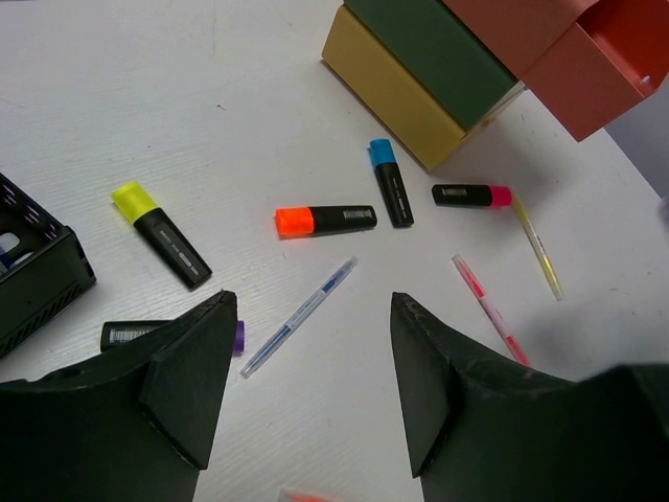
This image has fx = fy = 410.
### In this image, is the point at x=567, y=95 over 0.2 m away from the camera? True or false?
True

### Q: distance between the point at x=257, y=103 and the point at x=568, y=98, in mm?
302 mm

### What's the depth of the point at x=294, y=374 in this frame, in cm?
34.7 cm

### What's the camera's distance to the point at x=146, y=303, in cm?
33.2 cm

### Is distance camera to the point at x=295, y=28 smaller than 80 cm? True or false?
True

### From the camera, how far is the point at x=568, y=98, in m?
0.342 m

